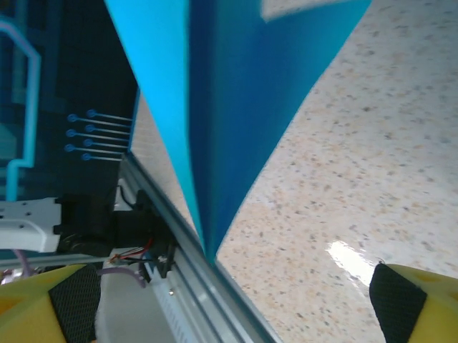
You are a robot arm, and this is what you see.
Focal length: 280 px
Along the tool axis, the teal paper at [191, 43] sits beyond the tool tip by 0.7 centimetres.
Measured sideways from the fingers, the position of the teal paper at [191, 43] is 1.1 centimetres to the left.
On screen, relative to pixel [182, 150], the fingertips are lower.
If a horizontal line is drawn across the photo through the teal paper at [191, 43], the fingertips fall below it.
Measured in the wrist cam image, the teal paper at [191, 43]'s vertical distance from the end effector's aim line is 7.1 centimetres up.
